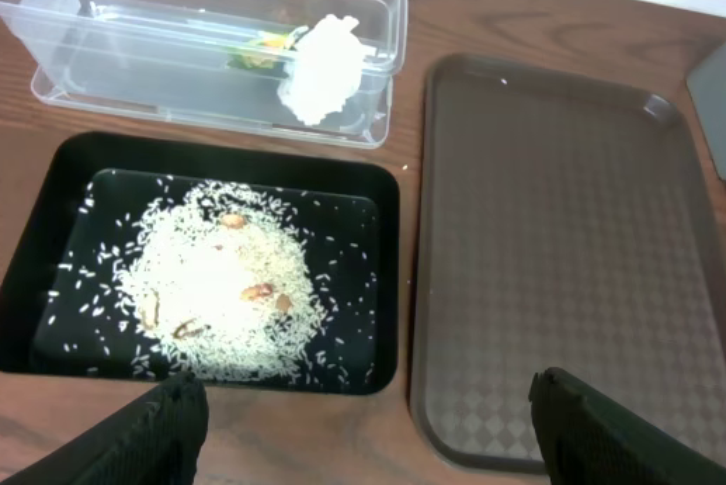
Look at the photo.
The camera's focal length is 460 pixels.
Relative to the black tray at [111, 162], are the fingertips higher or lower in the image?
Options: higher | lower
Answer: lower
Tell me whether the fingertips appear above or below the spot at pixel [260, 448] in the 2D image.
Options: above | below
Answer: above
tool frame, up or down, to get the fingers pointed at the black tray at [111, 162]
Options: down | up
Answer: down
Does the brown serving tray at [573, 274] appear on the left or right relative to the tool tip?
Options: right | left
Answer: right
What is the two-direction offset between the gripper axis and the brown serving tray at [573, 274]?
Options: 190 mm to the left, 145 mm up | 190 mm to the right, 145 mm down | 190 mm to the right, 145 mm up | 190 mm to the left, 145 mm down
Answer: 190 mm to the right, 145 mm down
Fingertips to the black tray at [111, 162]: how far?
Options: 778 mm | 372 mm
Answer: 372 mm
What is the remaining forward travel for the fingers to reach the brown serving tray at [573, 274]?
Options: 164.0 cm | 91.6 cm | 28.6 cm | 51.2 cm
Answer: 28.6 cm
